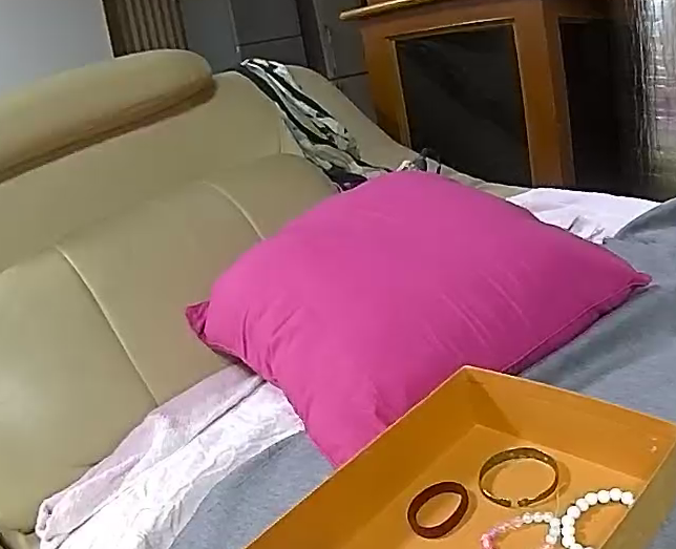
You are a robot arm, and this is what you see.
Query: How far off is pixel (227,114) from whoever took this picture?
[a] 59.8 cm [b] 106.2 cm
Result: b
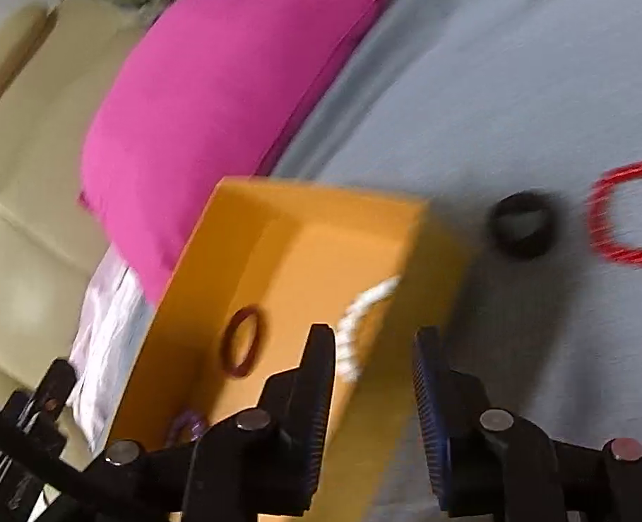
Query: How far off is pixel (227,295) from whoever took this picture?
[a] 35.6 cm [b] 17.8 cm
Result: a
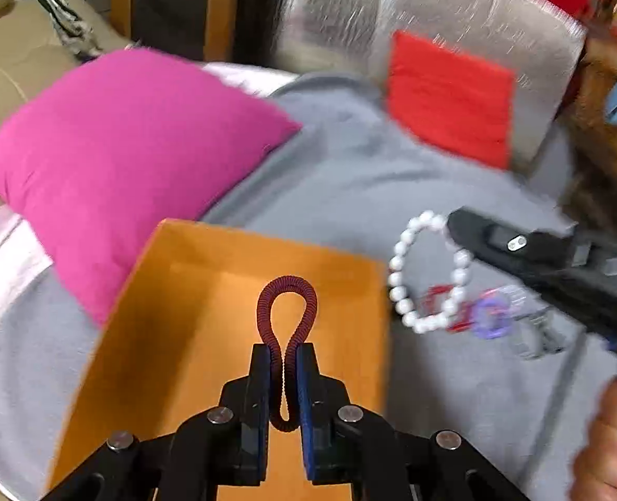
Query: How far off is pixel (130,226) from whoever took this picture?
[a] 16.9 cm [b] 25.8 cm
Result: b
